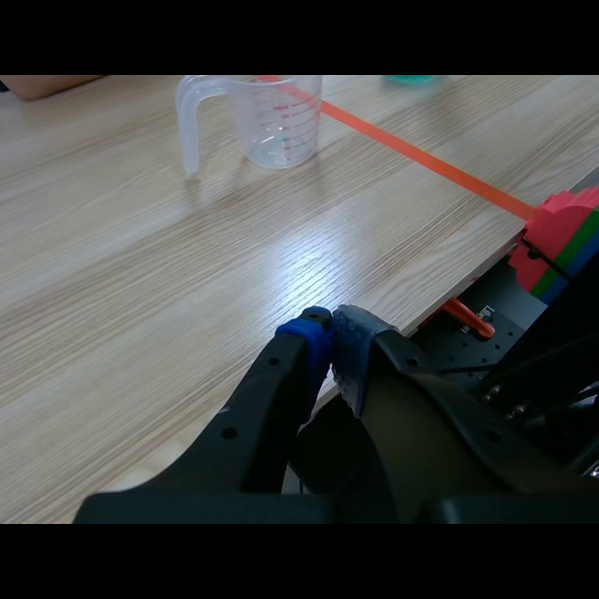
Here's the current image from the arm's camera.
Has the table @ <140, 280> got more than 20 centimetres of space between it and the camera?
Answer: yes
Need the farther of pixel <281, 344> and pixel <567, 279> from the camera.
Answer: pixel <567, 279>
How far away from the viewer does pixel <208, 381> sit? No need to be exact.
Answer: approximately 23 centimetres
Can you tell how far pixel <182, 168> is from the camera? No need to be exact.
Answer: approximately 37 centimetres
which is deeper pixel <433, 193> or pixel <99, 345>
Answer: pixel <433, 193>
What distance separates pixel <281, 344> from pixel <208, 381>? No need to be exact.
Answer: approximately 15 centimetres
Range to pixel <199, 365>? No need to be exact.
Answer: approximately 24 centimetres
